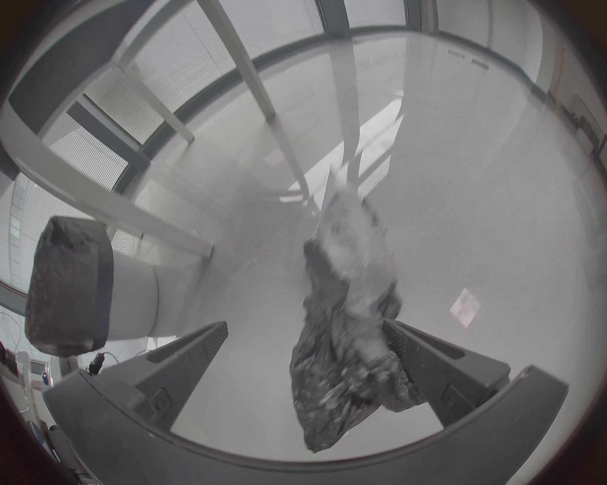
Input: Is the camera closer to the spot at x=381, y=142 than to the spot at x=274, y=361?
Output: nope
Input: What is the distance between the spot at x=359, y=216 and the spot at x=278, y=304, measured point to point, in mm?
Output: 139
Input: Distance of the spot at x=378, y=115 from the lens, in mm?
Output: 251
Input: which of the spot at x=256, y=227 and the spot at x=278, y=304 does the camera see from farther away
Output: spot at x=256, y=227
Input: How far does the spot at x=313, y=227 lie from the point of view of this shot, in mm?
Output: 212
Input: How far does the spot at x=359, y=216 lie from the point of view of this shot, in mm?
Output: 134
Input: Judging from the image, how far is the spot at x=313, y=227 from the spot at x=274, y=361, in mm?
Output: 174
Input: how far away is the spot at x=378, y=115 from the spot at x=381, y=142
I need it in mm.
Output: 91
